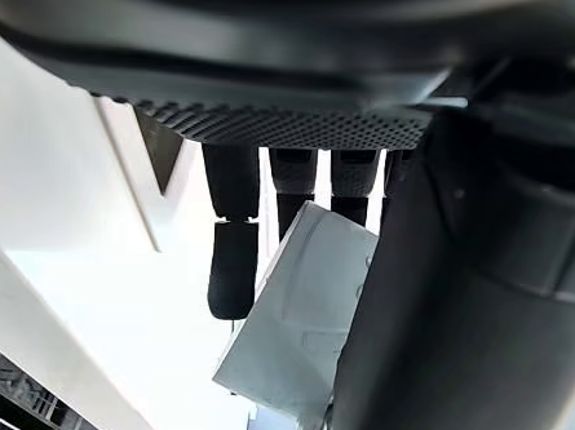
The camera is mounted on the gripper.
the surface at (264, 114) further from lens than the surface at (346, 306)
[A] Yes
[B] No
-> B
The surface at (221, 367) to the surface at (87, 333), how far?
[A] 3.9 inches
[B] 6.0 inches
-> A
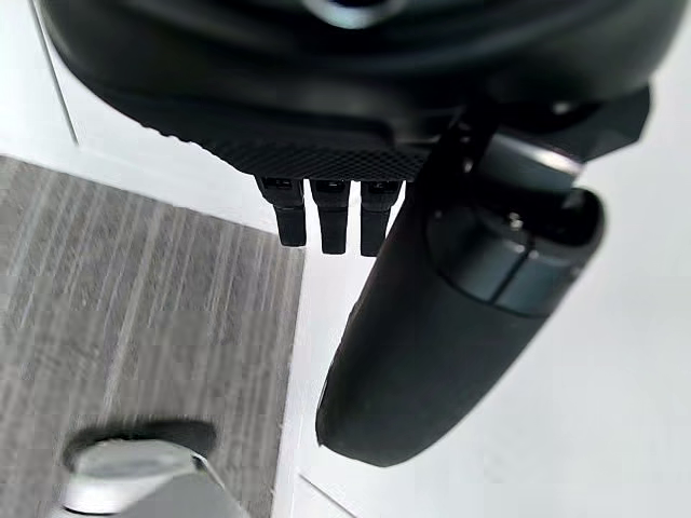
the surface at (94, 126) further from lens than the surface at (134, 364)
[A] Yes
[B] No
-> B
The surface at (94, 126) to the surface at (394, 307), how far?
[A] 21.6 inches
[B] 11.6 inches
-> A
